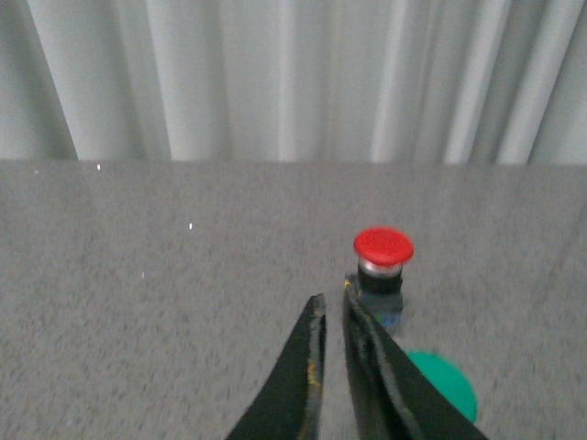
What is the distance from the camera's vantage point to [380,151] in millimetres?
550

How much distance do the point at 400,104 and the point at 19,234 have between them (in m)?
0.49

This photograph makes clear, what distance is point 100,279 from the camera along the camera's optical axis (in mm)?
320

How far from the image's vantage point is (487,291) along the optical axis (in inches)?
12.30

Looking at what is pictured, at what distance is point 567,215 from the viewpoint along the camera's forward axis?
1.431ft

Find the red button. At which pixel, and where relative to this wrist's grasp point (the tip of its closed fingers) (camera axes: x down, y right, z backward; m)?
[381,269], offset (0.009, 0.045, -0.128)

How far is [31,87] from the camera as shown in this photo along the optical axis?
53.0 cm

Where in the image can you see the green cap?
(444, 385)

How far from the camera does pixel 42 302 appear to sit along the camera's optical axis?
0.29 m

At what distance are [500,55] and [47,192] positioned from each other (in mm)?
630

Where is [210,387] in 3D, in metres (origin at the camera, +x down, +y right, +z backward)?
(0.102, -0.052, -0.229)

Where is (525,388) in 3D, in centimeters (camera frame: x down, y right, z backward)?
(10.4, 14.8, -23.2)

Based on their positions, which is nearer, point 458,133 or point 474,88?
point 474,88

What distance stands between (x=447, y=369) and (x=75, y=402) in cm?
21.1

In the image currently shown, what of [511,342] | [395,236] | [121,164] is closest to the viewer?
[395,236]

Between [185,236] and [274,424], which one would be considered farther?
[185,236]

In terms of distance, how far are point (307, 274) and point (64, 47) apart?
43.6 centimetres

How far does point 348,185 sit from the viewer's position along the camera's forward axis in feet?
1.65

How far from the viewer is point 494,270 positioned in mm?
338
